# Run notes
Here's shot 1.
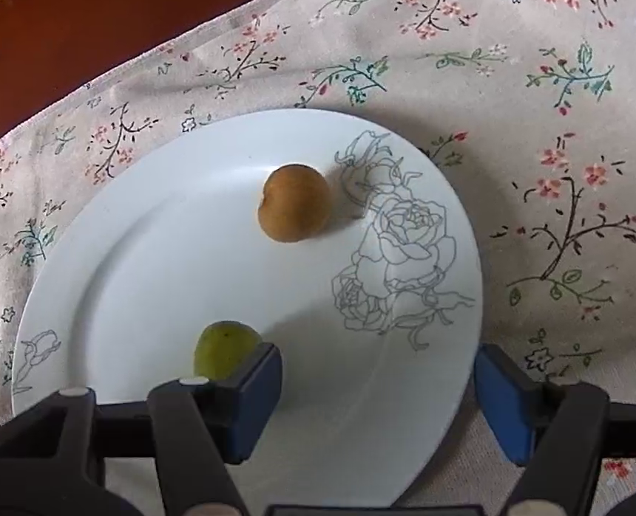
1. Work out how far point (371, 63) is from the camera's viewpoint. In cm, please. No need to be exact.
Around 27 centimeters.
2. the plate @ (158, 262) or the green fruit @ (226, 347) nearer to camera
The green fruit.
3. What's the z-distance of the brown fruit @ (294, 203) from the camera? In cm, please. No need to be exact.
Around 21 centimeters.
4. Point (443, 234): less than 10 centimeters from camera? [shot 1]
No.
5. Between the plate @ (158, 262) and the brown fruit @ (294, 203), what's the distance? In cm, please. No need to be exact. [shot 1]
Around 8 centimeters.
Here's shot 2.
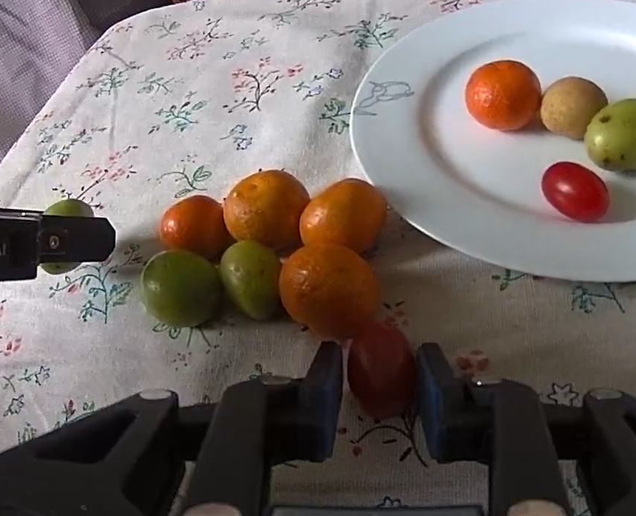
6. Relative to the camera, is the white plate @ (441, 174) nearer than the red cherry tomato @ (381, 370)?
No.
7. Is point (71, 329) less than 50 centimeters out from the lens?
Yes.
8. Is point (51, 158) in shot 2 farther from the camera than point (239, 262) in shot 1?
Yes.
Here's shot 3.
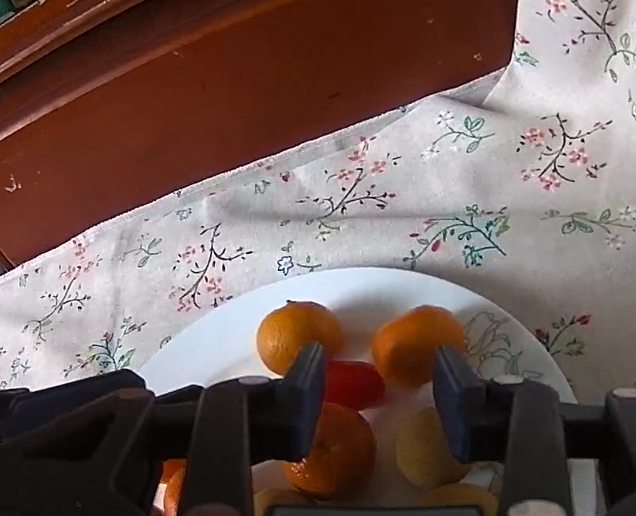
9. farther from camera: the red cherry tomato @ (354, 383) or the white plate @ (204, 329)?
The white plate.
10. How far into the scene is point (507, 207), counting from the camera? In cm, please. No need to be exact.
Around 26 centimeters.
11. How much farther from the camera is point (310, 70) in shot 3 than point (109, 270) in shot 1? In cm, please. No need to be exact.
5 centimeters.
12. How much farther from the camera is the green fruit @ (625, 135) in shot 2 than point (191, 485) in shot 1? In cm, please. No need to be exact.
11 centimeters.
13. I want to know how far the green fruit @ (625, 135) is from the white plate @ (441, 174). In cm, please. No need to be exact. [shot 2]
Around 8 centimeters.
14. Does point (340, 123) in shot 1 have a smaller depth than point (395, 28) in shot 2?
Yes.
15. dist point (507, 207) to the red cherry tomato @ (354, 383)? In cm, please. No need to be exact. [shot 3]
Around 12 centimeters.
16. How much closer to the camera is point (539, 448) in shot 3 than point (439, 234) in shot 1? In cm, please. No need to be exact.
12 centimeters.
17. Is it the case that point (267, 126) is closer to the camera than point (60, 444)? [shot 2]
No.
